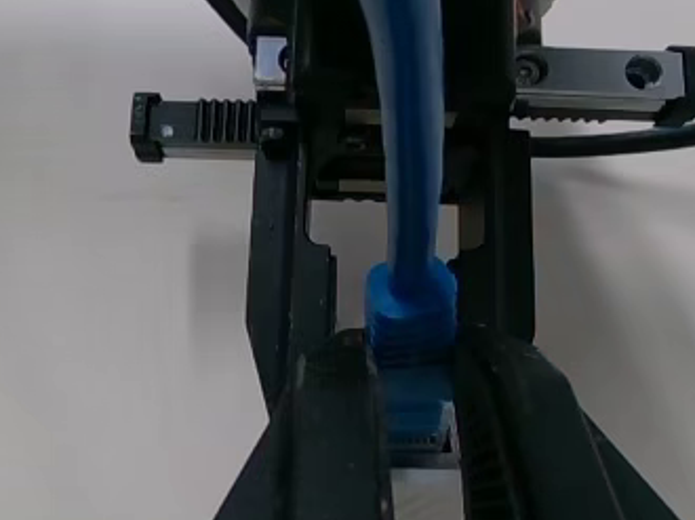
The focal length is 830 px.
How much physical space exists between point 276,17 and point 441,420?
0.078 m

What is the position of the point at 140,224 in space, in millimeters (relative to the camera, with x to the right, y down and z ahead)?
(-50, -9, 200)

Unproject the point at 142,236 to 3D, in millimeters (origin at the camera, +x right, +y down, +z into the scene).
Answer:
(-49, -5, 197)

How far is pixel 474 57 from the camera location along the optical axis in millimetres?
129

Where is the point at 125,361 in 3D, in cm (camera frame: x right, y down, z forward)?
(-4.6, 2.1, 17.1)

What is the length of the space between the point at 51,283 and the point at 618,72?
127 mm

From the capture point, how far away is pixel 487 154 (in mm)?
143

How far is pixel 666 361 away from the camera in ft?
0.577

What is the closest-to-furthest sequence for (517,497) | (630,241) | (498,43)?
1. (517,497)
2. (498,43)
3. (630,241)

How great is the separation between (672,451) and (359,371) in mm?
104

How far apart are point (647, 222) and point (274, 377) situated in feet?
0.388

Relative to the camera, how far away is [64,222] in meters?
0.201

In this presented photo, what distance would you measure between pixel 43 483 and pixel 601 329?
0.118 metres

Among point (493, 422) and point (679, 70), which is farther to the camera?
point (679, 70)

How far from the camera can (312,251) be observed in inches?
5.40

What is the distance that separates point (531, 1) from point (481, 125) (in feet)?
0.095

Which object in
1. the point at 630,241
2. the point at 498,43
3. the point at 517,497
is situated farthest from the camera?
the point at 630,241

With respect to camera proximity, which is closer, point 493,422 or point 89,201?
point 493,422

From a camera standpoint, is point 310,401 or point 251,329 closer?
point 310,401

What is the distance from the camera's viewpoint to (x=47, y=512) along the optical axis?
0.146m

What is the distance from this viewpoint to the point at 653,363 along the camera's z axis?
17.6 cm

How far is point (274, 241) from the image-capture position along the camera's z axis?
13.6 cm

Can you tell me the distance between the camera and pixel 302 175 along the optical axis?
141 millimetres
